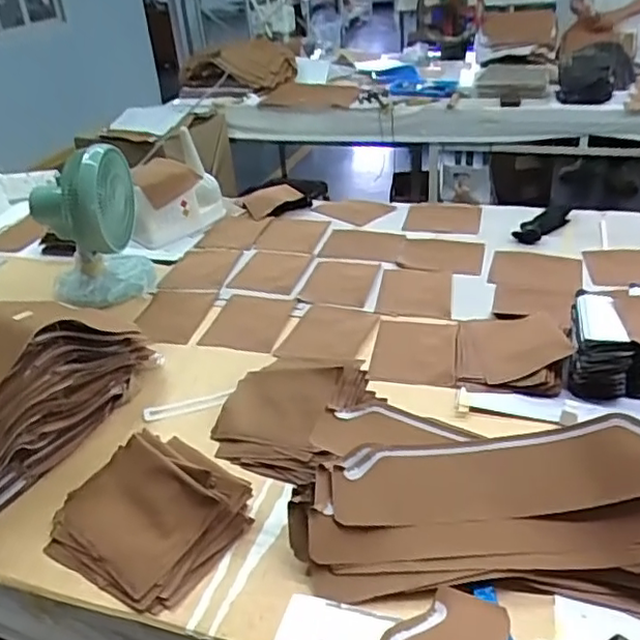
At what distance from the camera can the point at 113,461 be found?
2.862 feet

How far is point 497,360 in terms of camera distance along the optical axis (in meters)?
1.094

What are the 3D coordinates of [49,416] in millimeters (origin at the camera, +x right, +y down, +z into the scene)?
(-395, 141, 924)

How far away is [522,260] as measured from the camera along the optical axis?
1.423 m

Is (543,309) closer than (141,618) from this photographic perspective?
No

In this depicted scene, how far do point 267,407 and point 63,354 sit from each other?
1.035 ft

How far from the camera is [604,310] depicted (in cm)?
105.2

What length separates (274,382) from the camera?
1.007 metres

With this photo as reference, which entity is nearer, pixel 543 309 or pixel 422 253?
pixel 543 309

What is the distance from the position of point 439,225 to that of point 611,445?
95.2cm

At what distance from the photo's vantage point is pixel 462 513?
2.450 ft

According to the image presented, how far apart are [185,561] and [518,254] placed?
1.020m

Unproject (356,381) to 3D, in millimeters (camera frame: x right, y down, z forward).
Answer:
(56, 93, 962)

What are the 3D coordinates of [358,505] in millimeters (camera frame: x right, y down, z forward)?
(46, 219, 747)

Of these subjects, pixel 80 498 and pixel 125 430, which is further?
pixel 125 430

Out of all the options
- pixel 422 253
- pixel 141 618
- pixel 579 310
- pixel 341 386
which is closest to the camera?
pixel 141 618

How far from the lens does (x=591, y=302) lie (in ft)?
3.546

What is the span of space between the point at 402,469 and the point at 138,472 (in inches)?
13.54

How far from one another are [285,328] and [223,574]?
57.3 centimetres

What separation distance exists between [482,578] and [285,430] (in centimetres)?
36.1

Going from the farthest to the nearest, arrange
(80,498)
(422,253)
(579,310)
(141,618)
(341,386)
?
(422,253) → (579,310) → (341,386) → (80,498) → (141,618)

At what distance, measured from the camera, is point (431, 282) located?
1349 millimetres

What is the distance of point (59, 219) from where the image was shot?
53.09 inches
